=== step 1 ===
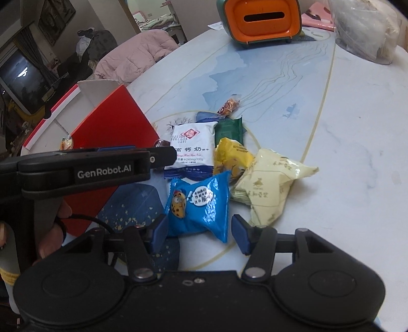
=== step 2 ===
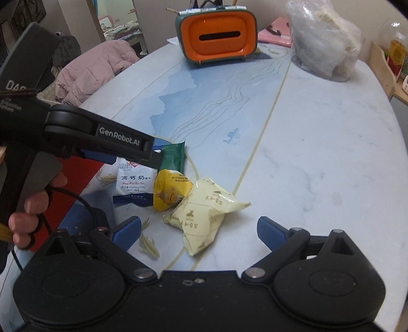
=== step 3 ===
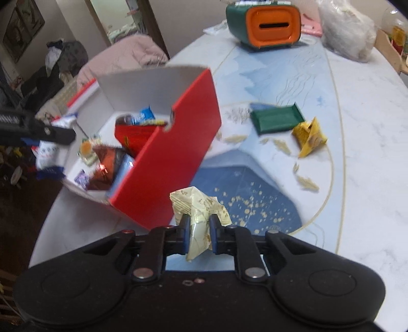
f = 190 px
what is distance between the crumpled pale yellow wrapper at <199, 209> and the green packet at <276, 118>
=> 21.9 centimetres
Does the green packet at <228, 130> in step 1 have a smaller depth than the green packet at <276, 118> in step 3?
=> yes
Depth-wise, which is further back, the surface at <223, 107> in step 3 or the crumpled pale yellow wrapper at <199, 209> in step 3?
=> the surface at <223, 107> in step 3
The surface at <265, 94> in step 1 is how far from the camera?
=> 26.9 centimetres
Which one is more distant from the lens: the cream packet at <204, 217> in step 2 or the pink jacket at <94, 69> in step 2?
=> the pink jacket
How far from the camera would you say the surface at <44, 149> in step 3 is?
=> 16.3 centimetres
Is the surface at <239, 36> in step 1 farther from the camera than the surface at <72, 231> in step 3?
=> yes
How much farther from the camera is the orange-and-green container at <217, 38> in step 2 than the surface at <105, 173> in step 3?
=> 13.4 centimetres
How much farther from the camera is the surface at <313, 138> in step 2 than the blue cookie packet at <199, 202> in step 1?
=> 8.7 centimetres
